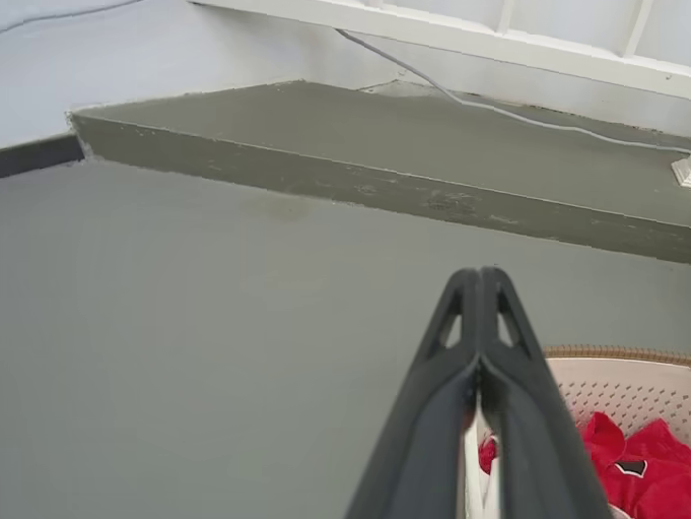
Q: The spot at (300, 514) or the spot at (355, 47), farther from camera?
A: the spot at (355, 47)
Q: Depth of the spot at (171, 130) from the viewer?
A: approximately 82.0 centimeters
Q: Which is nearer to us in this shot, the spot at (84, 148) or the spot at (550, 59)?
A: the spot at (550, 59)
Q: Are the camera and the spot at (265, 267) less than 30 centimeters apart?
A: no
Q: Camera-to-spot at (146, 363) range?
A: approximately 61.4 centimeters
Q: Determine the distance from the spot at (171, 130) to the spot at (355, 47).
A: approximately 36.0 centimeters
